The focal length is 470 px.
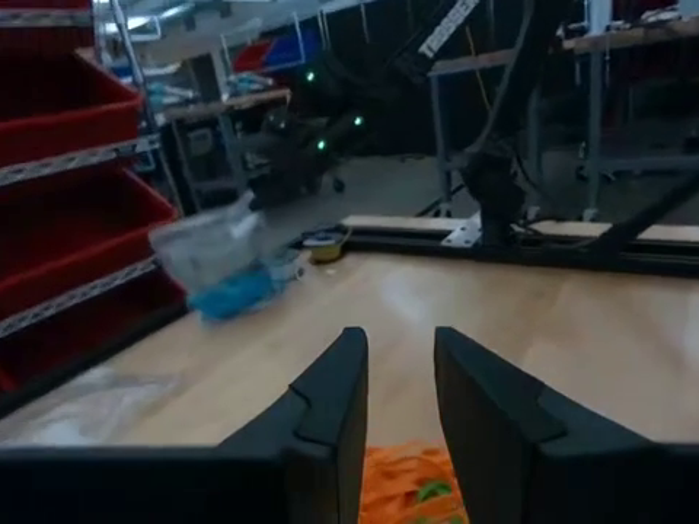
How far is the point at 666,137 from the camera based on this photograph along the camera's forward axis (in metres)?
2.791

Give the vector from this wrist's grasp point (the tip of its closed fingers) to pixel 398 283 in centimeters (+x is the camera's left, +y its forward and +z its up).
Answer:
(-5.7, 56.7, -1.0)

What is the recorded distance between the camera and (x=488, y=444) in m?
0.073

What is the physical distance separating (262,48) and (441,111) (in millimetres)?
3090

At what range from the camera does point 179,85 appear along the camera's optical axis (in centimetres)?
434.9

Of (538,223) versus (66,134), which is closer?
(538,223)

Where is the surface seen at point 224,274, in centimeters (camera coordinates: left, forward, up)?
(17.7, 67.4, -1.8)

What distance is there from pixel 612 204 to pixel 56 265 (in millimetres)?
2831

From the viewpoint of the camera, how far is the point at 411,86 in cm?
60.6

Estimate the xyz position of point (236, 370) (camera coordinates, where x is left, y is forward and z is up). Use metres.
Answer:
(0.126, 0.529, -0.121)

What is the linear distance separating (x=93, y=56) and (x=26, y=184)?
0.473 metres

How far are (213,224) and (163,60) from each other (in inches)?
202.78

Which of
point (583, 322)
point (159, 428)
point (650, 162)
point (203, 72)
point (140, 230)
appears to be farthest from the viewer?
point (203, 72)

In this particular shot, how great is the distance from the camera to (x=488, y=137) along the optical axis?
0.630 m

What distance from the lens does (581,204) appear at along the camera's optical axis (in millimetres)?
2853

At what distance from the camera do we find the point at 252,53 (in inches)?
206.68

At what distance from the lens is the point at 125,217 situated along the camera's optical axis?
4.930 feet

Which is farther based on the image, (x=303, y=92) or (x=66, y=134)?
(x=66, y=134)

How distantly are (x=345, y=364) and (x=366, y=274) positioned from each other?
2.107 ft

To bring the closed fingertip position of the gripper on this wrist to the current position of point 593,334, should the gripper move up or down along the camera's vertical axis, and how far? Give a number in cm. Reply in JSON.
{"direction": "down", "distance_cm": 5.4}

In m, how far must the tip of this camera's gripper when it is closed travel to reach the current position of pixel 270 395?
0.393

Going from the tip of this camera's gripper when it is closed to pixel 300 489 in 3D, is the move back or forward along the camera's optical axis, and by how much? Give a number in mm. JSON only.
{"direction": "back", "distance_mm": 69}

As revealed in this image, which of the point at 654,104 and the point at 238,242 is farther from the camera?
the point at 654,104

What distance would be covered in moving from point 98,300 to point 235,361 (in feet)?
3.389

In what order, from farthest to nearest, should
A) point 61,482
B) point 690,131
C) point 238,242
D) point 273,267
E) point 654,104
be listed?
1. point 654,104
2. point 690,131
3. point 273,267
4. point 238,242
5. point 61,482

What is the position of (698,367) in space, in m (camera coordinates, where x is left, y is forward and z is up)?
(-0.305, 0.400, -0.092)

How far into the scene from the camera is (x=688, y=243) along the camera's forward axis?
586 millimetres
